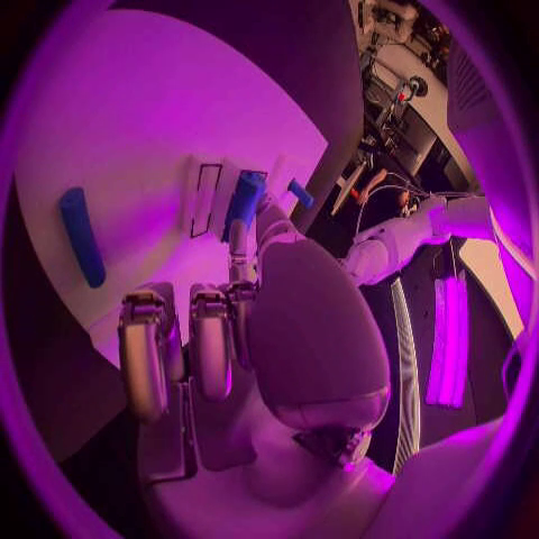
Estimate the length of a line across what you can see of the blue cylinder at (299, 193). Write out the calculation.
Physical size ≈ 4.6 cm
Edges: (289, 183), (311, 205)
Size in the image = sqrt((311 - 289)^2 + (205 - 183)^2) = 31 px
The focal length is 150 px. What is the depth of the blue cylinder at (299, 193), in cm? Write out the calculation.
Depth = focal length * physical size / size in the image = 150 * 4.6 / 31 = 22.3 cm
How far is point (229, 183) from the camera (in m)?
0.116
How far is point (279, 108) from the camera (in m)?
0.117
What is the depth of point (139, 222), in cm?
8.4
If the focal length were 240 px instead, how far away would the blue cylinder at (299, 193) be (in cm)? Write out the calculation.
Depth = focal length * physical size / size in the image = 240 * 4.6 / 31 = 35.6 cm
